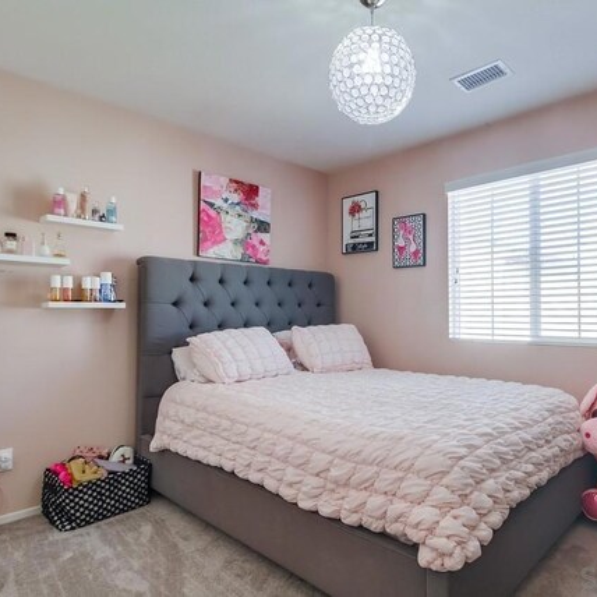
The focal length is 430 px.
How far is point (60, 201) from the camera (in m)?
2.219
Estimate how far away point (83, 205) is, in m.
2.311
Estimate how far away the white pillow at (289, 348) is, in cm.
296.3
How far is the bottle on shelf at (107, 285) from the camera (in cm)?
235.4
